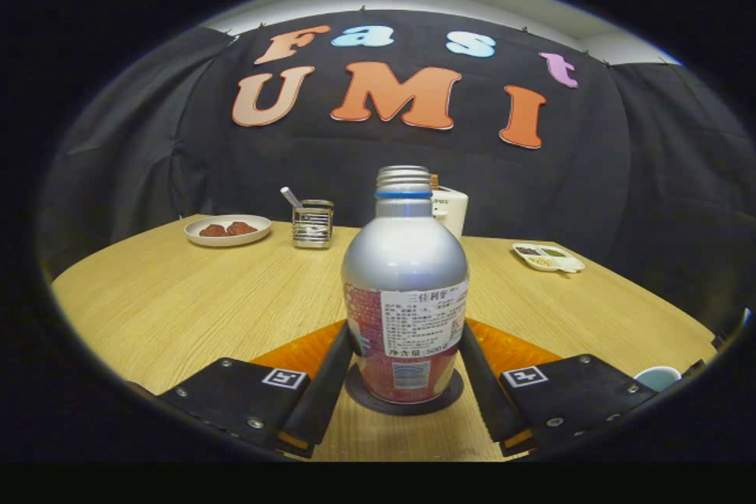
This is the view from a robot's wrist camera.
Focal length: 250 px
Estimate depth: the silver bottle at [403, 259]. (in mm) 101 mm
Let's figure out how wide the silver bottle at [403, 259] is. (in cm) 5.5 cm
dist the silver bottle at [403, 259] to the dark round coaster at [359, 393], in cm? 11.9 cm
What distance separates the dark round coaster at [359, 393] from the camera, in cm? 13.7 cm
